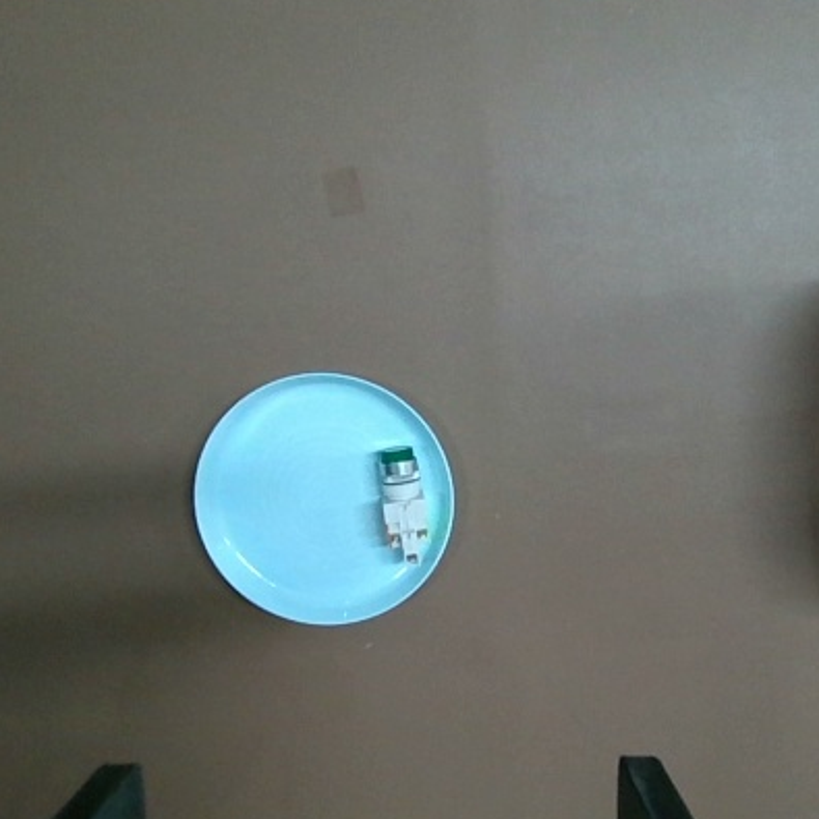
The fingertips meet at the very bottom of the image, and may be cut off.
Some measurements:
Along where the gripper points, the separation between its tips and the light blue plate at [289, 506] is 425 mm.
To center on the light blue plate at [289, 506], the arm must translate left.
